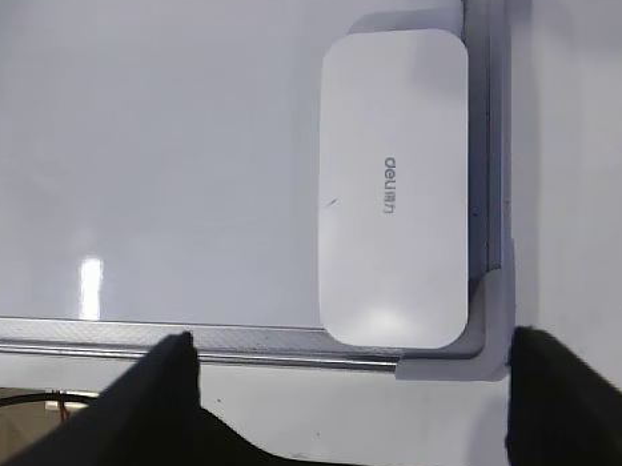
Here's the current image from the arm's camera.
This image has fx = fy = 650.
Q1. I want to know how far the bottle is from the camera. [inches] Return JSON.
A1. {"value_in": null}

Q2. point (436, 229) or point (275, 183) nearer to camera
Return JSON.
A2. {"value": "point (436, 229)"}

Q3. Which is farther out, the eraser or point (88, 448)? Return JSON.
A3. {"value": "eraser"}

